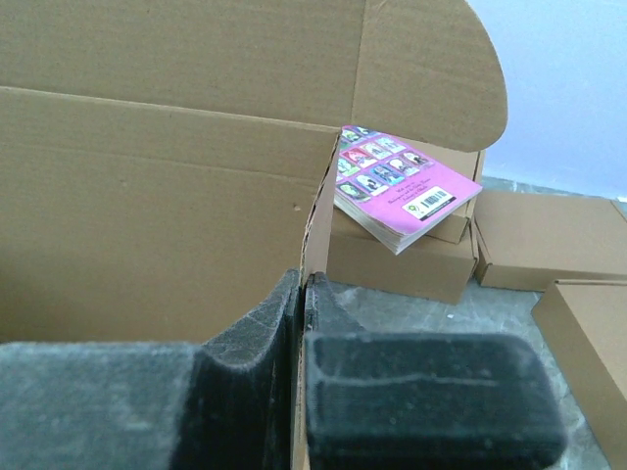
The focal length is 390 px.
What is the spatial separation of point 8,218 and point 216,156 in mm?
127

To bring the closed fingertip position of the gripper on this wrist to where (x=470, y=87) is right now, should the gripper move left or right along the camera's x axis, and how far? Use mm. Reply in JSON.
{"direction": "right", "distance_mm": 51}

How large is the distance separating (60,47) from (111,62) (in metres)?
0.020

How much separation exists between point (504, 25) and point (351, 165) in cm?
27.0

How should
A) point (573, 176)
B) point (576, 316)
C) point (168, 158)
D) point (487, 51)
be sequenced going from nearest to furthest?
point (487, 51) < point (168, 158) < point (576, 316) < point (573, 176)

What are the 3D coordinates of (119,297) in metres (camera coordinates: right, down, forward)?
(-0.119, 0.038, 0.225)

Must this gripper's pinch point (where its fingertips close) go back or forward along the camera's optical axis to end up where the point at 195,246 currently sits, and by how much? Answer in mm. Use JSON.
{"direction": "forward", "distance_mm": 44}

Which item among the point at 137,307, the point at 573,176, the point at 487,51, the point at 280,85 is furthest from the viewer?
the point at 573,176

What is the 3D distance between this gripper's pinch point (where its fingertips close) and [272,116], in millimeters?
64

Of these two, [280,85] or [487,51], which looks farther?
[280,85]

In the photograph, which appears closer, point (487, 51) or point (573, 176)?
point (487, 51)

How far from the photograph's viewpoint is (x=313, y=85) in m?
0.141

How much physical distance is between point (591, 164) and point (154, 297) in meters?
0.593

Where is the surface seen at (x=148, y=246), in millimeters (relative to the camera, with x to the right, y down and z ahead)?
(-89, 7, 198)

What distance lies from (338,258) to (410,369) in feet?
1.144

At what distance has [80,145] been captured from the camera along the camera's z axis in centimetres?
17.0

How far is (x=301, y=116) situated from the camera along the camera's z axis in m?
0.148

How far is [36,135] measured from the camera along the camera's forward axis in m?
0.170

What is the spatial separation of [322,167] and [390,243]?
0.171 metres

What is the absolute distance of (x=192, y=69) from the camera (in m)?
0.145

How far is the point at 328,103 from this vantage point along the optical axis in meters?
0.143

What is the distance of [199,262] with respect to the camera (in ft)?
0.656

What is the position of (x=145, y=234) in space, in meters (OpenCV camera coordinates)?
(-0.088, 0.001, 0.193)

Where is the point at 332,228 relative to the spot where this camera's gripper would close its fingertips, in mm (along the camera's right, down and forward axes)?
(14, -20, 219)

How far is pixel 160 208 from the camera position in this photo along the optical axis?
0.183 metres

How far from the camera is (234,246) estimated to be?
19.0 cm

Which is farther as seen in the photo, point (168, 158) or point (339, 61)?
point (168, 158)
